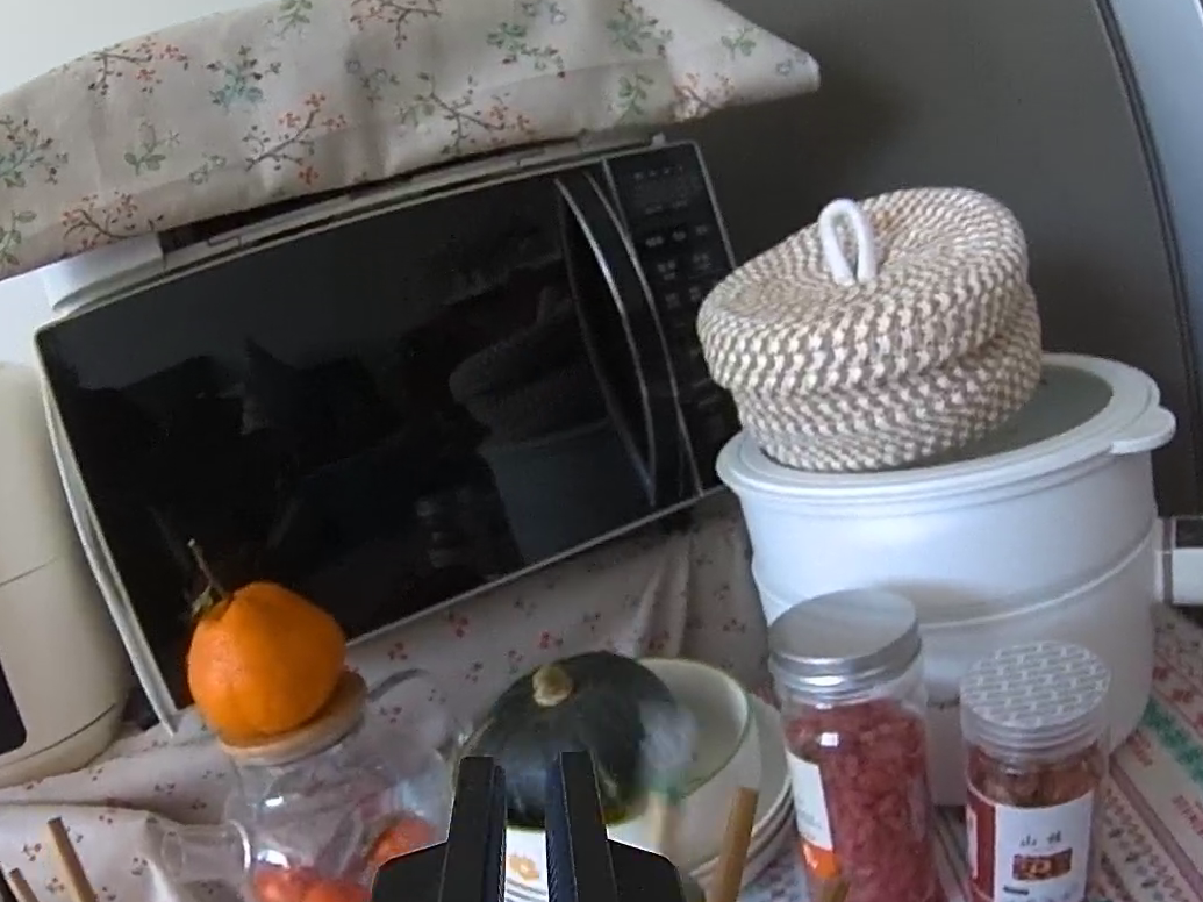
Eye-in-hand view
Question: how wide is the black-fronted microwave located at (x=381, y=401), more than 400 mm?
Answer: no

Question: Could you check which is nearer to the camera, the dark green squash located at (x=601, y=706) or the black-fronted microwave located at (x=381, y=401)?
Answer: the dark green squash

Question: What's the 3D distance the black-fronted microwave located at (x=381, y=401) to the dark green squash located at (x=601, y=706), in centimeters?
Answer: 23.6 cm

